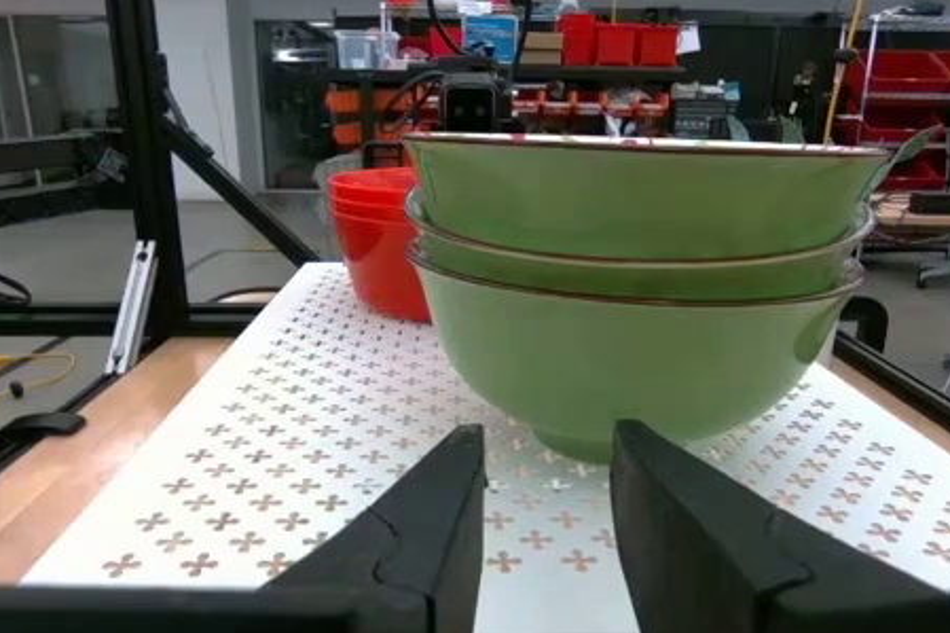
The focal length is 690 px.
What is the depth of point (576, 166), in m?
0.150
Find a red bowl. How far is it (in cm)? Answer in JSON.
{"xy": [375, 240], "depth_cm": 30.3}
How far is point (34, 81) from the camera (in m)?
5.100
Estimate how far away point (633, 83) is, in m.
2.309
